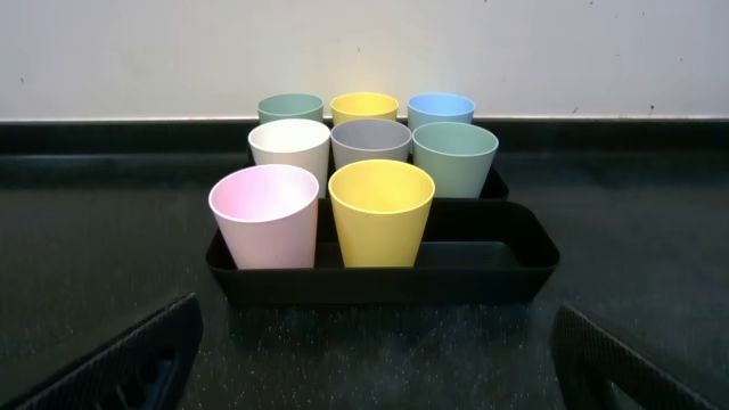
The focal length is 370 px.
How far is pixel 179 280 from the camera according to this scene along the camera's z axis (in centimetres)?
30.4

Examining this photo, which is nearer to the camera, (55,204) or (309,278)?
(309,278)

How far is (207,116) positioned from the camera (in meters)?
0.48

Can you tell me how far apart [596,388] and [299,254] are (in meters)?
0.21

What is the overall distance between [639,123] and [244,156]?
1.685 feet

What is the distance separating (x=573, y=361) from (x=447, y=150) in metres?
0.30

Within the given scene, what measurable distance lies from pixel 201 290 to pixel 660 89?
0.57 m

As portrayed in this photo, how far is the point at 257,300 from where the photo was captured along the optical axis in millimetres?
273

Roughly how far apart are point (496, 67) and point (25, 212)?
549 mm

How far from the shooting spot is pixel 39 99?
1.511 feet

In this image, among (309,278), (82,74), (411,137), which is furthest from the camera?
(82,74)

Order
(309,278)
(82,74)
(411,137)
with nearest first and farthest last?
(309,278) → (411,137) → (82,74)

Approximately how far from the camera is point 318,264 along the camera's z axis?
0.32 metres

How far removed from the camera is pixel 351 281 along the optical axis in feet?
0.85

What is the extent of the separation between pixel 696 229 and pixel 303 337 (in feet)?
1.29

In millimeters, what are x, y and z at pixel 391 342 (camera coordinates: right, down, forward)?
(24, 94, 256)

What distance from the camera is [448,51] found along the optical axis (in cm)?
43.2

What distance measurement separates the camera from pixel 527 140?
0.48m

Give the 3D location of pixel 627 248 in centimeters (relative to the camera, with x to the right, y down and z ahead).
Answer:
(25.0, 4.0, 33.7)

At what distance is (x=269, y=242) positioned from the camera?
24.1 cm

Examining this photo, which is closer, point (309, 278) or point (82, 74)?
point (309, 278)

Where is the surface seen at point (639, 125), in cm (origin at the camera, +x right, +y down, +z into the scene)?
(36.4, -10.3, 47.0)

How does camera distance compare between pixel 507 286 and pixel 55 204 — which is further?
pixel 55 204
